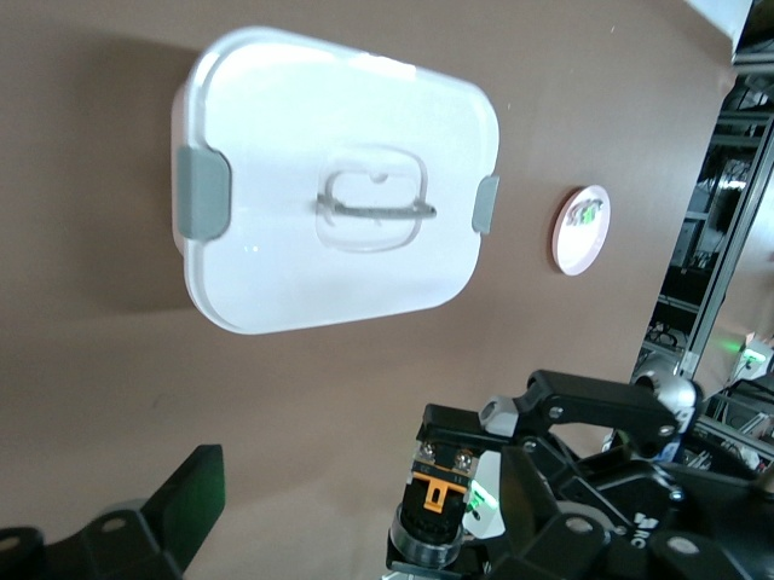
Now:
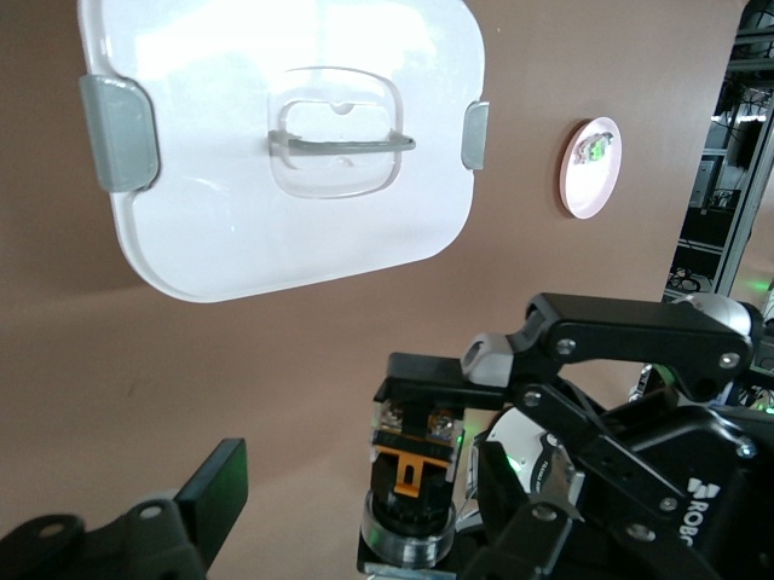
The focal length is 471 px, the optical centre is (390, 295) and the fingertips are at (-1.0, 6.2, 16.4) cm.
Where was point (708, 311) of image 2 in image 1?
[661, 388]
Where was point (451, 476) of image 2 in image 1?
[466, 499]
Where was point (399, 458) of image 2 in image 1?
[430, 483]
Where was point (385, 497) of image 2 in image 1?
[414, 511]
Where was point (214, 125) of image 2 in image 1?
[276, 188]
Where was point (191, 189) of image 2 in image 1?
[251, 239]
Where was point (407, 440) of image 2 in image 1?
[437, 470]
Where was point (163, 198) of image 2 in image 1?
[228, 246]
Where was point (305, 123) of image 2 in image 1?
[347, 190]
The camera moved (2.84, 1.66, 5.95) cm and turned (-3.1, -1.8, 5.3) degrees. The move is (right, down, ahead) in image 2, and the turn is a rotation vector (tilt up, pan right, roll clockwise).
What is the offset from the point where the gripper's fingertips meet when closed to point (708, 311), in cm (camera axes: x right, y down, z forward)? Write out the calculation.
In image 1: (661, 388)
Lens distortion: small
Corrected for the turn = (661, 388) rotated by (3.1, 1.8, -5.3) degrees = (685, 337)
Disparity in y = 337 - 311 = 26 px
Pixels from centre = 337 - 295 = 42 px
Depth = (focal length * move down - pixels from centre * move ahead) / disparity = (471 * 1.66 - 42 * 5.95) / 26 = (781.86 - 249.9) / 26 = 531.96 / 26 = 20.5 cm
Right of the camera: about 14.0 cm
Down from the camera: about 0.7 cm
From the fingertips = (right, down, depth) - fingertips = (14.0, 0.7, 20.5) - (-1.0, 6.2, 16.4) = (15.0, -5.5, 4.1) cm
Is that point where the fingertips would close? no
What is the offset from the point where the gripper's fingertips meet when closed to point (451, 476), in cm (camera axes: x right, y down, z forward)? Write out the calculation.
In image 1: (466, 499)
Lens distortion: small
Corrected for the turn = (466, 499) rotated by (3.1, 1.8, -5.3) degrees = (497, 462)
Disparity in x = 497 - 451 = 46 px
Pixels from centre = 497 - 390 = 107 px
Depth = (focal length * move right - pixels from centre * move ahead) / disparity = (471 * 2.84 - 107 * 5.95) / 46 = (1337.64 - 636.65) / 46 = 700.99 / 46 = 15.2 cm
Right of the camera = (x - centre x) * depth / focal length = (451 - 390) * 15.2 / 471 = 2.0 cm
Down from the camera = (y - centre y) * depth / focal length = (476 - 295) * 15.2 / 471 = 5.8 cm
From the fingertips = (right, down, depth) - fingertips = (2.0, 5.8, 15.2) - (-1.0, 6.2, 16.4) = (3.0, -0.4, -1.2) cm
Is that point where the fingertips would close? maybe
